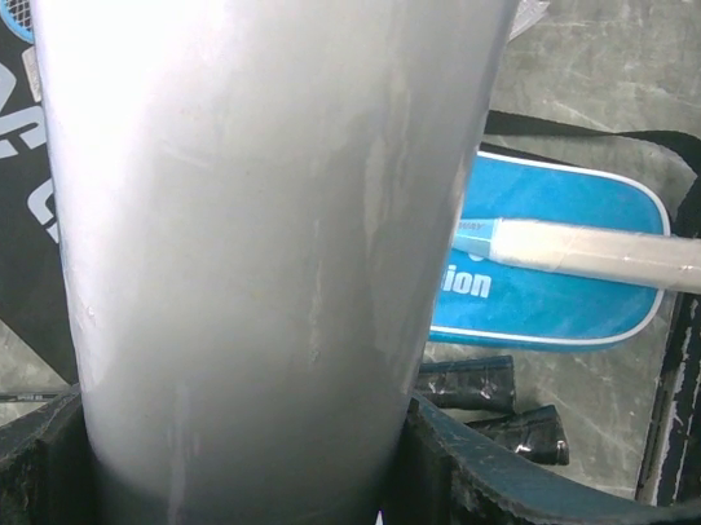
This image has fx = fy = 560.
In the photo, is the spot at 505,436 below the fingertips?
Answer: yes
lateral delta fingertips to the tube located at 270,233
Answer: 0.006 metres right
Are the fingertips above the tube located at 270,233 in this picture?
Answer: no
